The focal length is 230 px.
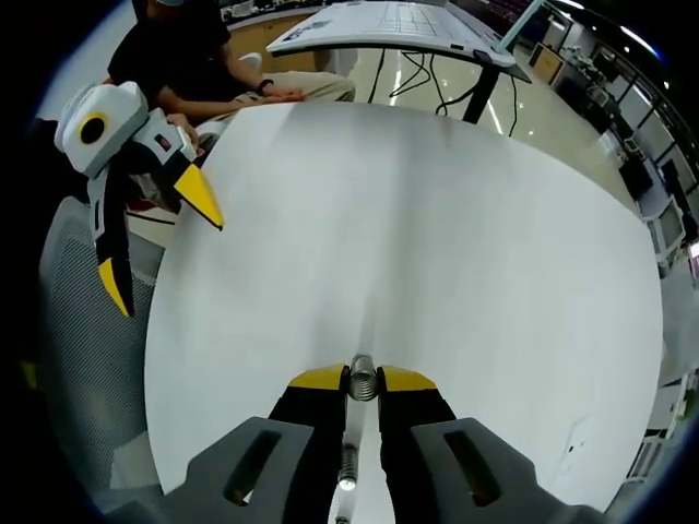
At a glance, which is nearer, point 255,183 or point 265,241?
point 265,241

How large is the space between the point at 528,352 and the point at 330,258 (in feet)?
0.768

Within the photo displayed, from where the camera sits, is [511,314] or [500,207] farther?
[500,207]

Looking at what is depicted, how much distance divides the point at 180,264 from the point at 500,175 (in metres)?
0.425

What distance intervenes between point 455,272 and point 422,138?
189 millimetres

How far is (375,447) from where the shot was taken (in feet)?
0.536

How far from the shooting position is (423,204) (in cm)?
23.7

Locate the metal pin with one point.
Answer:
(346, 467)

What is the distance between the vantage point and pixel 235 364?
0.184 metres

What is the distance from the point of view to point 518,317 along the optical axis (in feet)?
0.659

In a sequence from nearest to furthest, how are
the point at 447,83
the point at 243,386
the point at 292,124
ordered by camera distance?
the point at 243,386, the point at 292,124, the point at 447,83

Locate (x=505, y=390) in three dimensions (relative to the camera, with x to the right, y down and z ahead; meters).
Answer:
(0.150, 0.126, 0.178)

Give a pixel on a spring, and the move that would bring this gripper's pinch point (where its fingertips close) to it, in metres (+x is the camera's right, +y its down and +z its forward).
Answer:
[363,374], offset (-0.002, -0.006, -0.016)

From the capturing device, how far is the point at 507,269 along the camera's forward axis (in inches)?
8.53

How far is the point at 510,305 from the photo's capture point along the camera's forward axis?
0.205 meters

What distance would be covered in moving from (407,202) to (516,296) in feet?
0.517

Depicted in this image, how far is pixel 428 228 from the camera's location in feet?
0.748

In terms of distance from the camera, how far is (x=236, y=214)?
0.759 ft

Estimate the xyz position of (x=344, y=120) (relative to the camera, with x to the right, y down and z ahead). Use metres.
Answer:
(-0.020, -0.207, 0.279)
